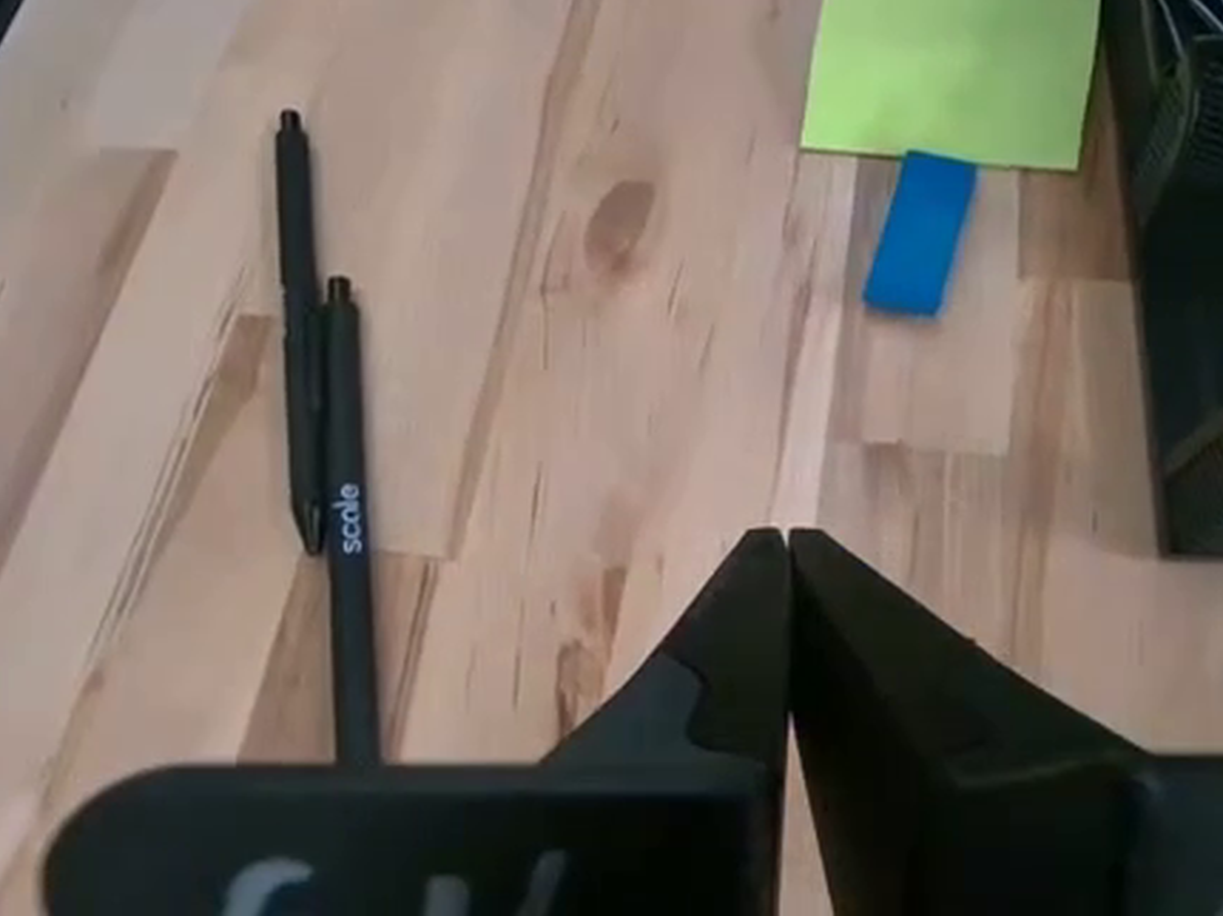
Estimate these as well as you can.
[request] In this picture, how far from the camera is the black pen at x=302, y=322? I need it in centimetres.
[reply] It's roughly 26 centimetres from the lens.
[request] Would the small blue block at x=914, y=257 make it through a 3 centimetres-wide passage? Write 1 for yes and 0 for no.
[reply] 1
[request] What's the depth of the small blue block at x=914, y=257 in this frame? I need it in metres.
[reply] Somewhere near 0.24 metres.
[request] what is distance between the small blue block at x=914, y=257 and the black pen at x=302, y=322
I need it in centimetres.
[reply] I get 17 centimetres.
